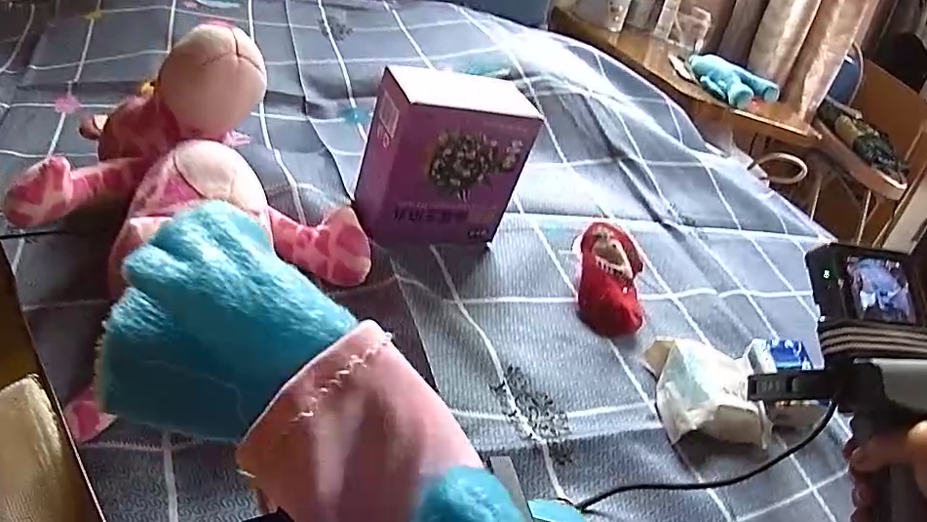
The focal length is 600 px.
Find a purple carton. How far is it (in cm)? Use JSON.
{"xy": [451, 140], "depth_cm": 39.0}
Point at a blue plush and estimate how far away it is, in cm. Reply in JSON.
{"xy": [716, 74], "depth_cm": 102.2}
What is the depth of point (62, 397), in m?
0.282
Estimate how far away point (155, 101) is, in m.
0.365
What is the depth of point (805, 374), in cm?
30.2
